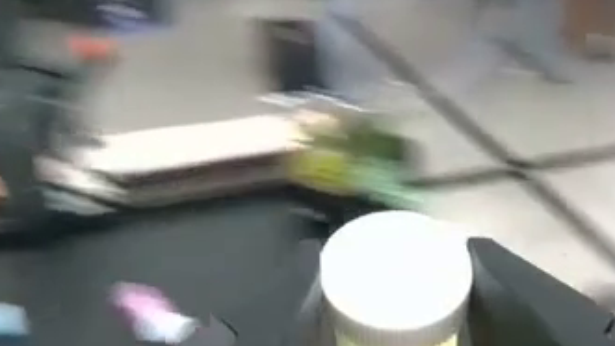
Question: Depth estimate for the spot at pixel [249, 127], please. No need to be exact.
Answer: 84 cm

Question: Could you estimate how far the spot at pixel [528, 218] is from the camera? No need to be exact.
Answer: 210 cm

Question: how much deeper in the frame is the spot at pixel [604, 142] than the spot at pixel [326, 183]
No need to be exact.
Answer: 193 cm

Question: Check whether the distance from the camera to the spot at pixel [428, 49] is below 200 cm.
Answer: no

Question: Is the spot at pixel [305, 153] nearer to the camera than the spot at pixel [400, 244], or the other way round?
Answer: the spot at pixel [400, 244]

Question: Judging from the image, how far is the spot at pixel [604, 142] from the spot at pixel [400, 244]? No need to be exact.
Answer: 276 cm

